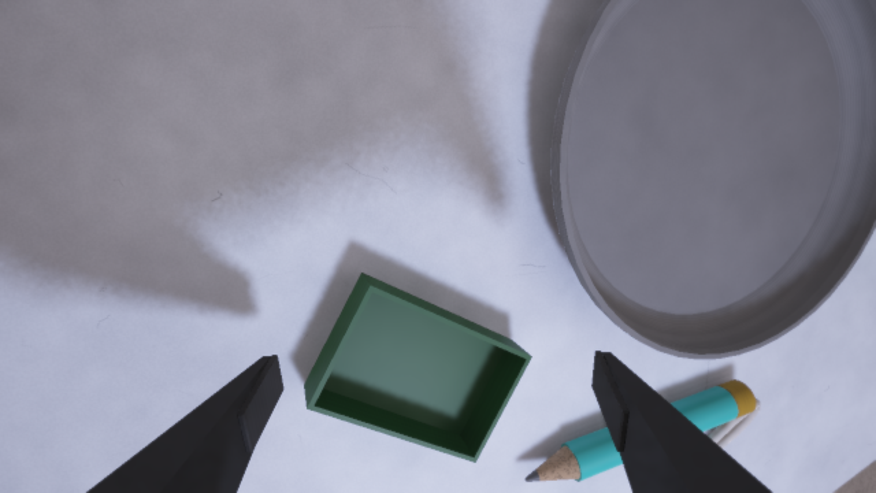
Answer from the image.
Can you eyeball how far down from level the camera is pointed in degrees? 69
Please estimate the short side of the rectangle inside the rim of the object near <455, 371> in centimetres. 4.9
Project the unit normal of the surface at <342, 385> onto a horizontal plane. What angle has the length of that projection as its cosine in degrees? 89
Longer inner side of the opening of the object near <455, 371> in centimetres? 7.5
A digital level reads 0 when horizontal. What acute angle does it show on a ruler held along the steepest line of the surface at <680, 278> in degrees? 0
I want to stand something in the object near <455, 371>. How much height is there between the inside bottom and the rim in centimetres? 1.8
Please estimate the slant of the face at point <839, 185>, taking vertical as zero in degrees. 57
